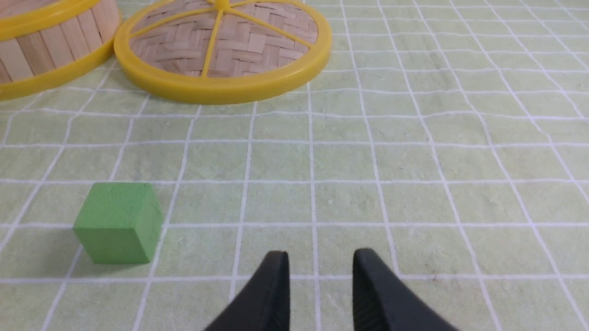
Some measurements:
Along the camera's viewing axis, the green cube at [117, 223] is 22.7 centimeters out.
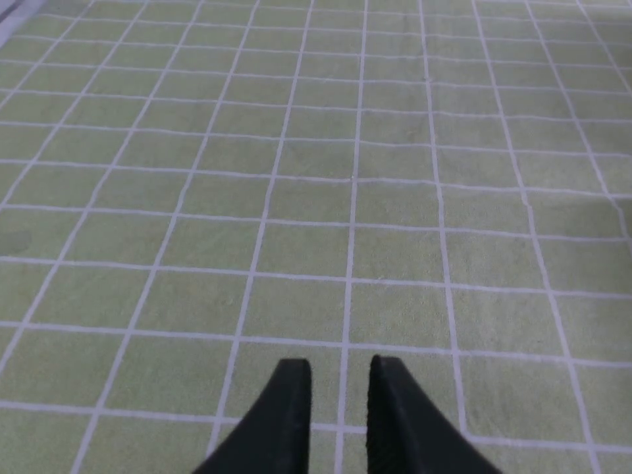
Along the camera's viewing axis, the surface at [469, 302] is 27.9 centimeters out.
